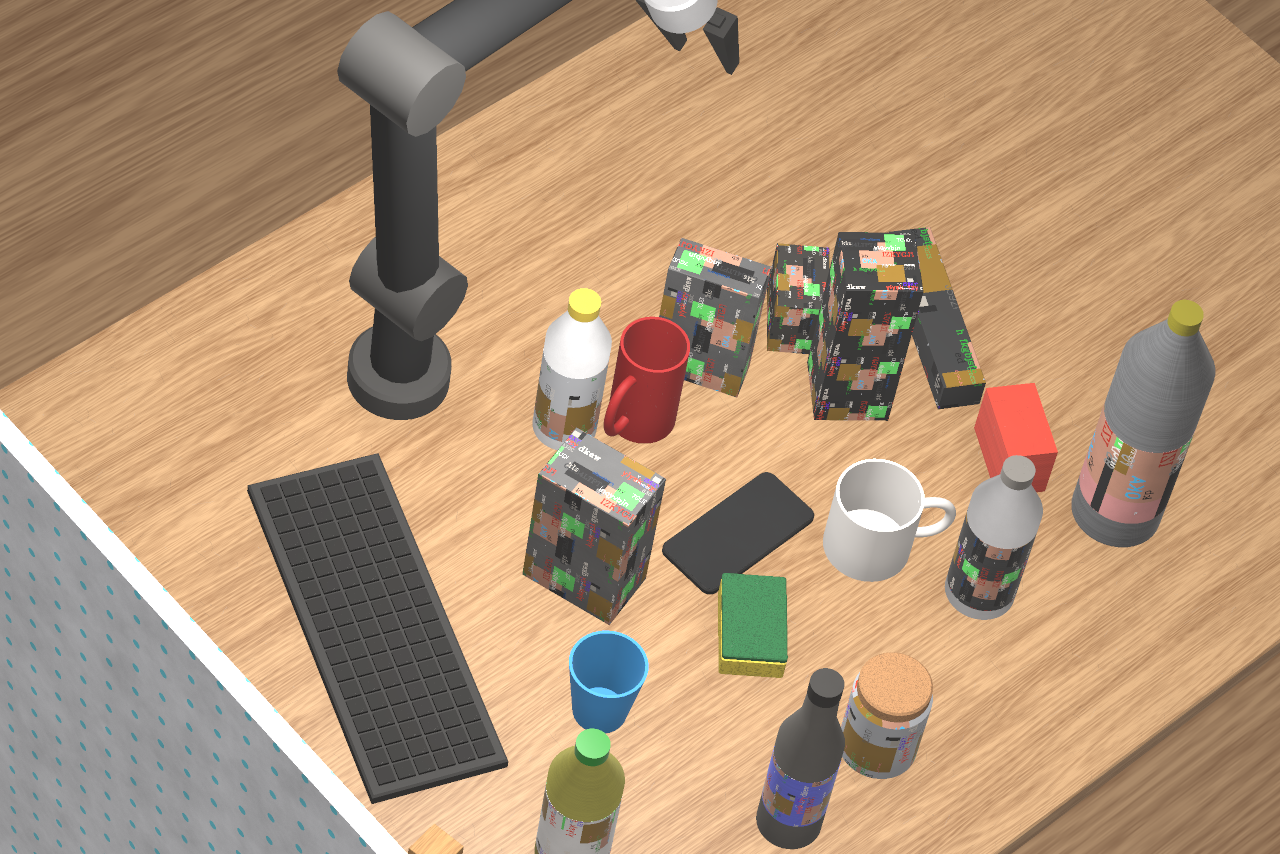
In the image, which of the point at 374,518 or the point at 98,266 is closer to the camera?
the point at 374,518

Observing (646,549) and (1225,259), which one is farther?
(1225,259)

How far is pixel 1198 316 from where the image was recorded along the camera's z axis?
11.860ft

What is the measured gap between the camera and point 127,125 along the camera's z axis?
15.765 feet

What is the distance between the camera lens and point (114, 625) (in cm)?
348.5

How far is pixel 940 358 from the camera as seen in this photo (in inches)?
153.70

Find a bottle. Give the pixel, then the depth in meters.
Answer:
(995, 542), 3.670 meters

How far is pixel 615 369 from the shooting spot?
3.807 metres

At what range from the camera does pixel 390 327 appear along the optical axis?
375.0 centimetres

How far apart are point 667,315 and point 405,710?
483 mm

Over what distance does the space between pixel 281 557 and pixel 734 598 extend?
42.2cm

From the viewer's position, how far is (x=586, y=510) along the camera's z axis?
11.839ft

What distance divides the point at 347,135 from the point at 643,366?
1085 mm

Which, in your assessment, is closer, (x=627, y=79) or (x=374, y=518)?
(x=374, y=518)

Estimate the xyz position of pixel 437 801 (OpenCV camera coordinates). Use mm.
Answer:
(-182, 336, 3585)

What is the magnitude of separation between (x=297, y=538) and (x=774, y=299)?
1.761 ft

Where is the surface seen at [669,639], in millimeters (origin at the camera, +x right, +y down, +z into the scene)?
(27, 198, 3717)

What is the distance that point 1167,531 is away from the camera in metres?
3.856
